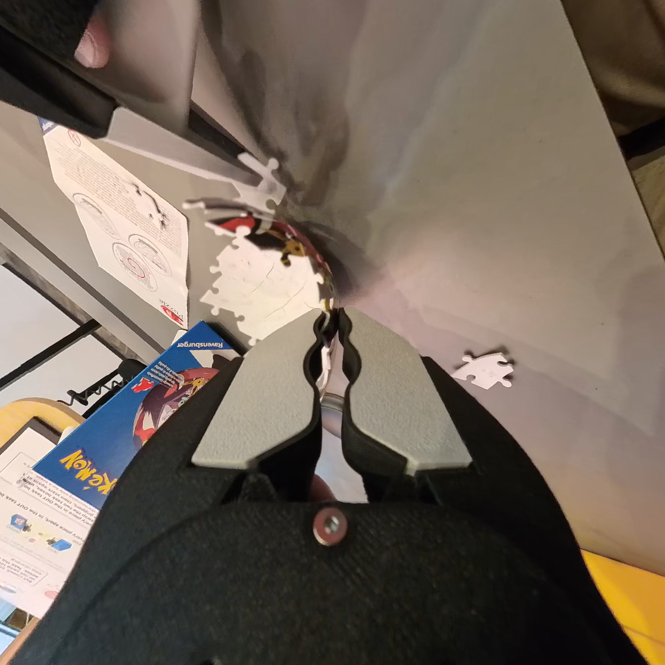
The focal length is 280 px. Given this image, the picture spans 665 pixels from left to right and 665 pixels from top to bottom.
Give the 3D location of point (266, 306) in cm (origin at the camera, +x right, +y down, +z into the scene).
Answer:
(-4.9, -2.0, 20.7)

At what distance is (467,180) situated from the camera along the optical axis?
122 millimetres

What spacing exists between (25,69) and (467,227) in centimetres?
16.4

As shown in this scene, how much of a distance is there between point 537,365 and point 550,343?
0.019 meters

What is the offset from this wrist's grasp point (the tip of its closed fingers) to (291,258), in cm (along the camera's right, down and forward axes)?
(-2.7, -3.7, 3.5)

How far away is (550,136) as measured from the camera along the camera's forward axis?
0.333ft

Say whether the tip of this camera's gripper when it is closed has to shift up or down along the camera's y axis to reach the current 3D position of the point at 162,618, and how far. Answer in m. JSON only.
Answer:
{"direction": "down", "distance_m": 0.051}

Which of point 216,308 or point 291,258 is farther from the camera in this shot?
point 216,308

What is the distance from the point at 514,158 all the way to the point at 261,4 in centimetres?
12.1

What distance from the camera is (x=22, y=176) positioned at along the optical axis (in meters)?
0.315

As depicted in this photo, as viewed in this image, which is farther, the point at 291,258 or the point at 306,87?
the point at 291,258

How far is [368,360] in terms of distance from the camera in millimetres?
92

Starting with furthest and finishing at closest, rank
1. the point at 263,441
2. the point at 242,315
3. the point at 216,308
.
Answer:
the point at 216,308 > the point at 242,315 > the point at 263,441

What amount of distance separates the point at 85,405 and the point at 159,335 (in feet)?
5.378

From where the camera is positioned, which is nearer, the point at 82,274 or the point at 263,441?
the point at 263,441

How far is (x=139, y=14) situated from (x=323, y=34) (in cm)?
6.5

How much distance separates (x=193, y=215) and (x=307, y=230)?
108 mm

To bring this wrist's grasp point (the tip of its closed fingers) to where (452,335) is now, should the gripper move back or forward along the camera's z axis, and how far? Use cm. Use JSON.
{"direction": "forward", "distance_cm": 3.9}

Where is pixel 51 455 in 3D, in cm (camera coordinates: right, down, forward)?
(-25.1, 10.9, 24.9)

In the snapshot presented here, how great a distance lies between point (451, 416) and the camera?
0.073m

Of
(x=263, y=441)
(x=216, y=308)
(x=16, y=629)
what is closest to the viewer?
(x=263, y=441)

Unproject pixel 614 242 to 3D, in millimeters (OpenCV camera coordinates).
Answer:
(114, -36, 113)

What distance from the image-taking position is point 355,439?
69 mm

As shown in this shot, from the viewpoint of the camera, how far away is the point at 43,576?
0.359 meters

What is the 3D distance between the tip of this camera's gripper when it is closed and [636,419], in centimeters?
18.4

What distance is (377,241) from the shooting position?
6.39 inches

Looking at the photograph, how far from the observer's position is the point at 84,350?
11.518ft
